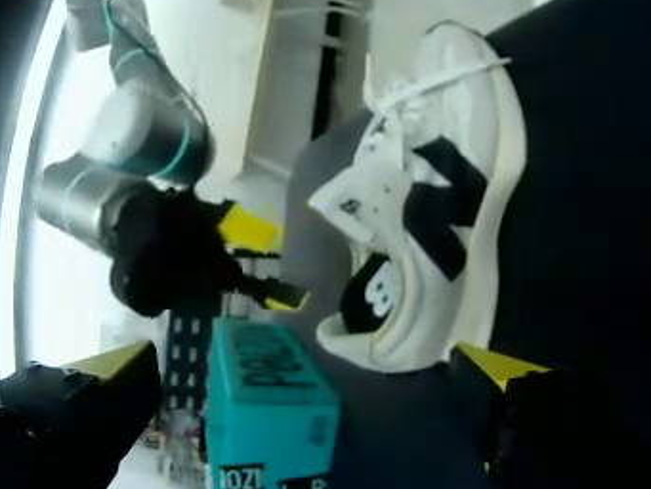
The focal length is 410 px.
Operator: Would the sneaker seen at [428, 228] be more than 2 ft from the camera in this shot? Return a boolean.
Robot: false
Operator: Tell me the distance from the viewpoint to the surface at [125, 327]. Use feet.
Robot: 9.5 ft
Operator: farther from camera: the surface at [193, 403] or the teal shoebox seen at [266, 426]?
Robot: the surface at [193, 403]
Operator: Which sits in front relative to the camera, the surface at [56, 117] or the surface at [367, 268]?
Robot: the surface at [367, 268]
Operator: From this vantage point, how far off is the surface at [279, 117], in feet?
Robot: 10.5 ft
Operator: which one is more distant the surface at [445, 130] or the surface at [178, 69]
Robot: the surface at [178, 69]
Operator: Between the sneaker seen at [428, 228] and the teal shoebox seen at [266, 426], what's the distance, in feet?
Robot: 1.2 ft
